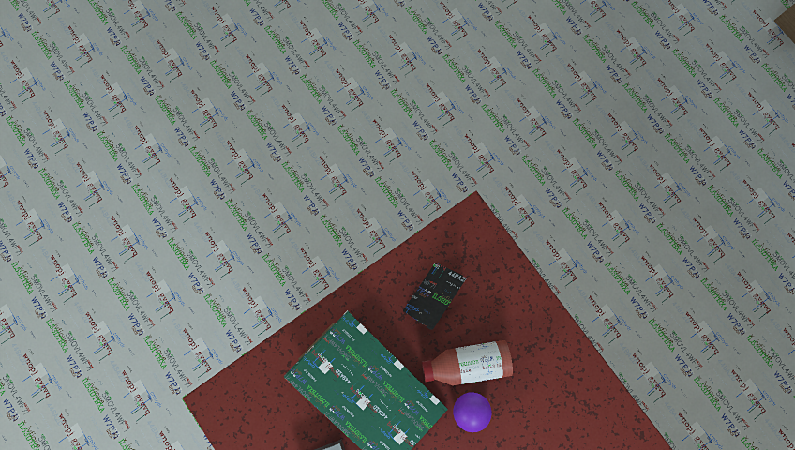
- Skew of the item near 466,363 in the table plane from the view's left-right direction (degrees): 9 deg
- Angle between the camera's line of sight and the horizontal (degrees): 80 deg
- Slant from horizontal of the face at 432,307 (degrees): 48 deg
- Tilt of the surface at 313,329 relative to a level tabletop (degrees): 0 deg
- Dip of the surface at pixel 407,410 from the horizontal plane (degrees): 16 deg
